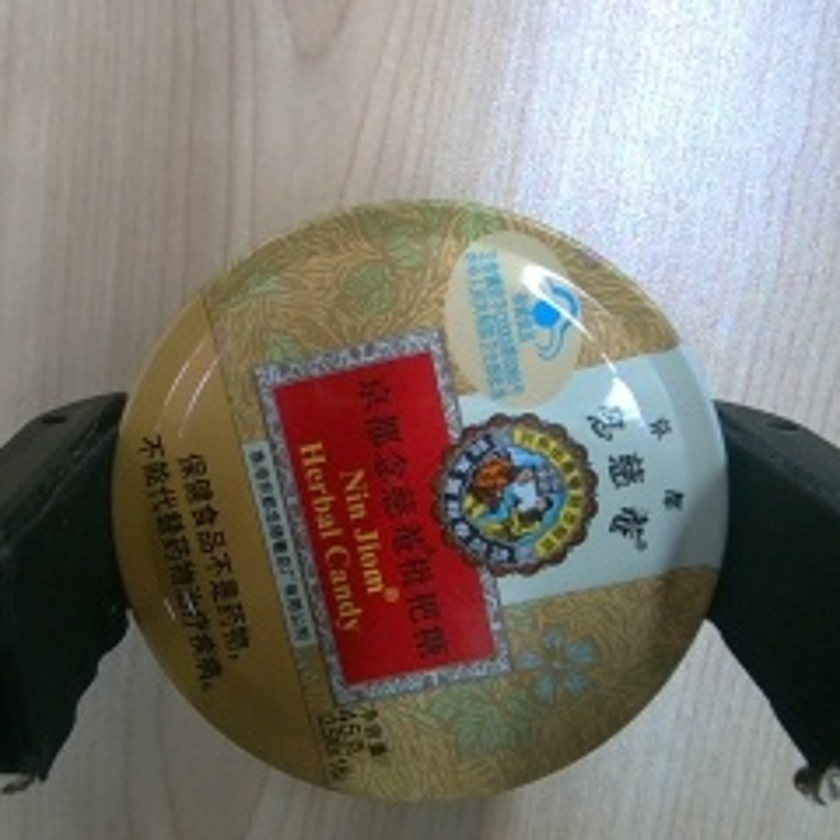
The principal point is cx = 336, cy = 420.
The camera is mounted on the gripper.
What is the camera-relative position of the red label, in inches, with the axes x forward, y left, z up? 3.3, -0.1, 0.0
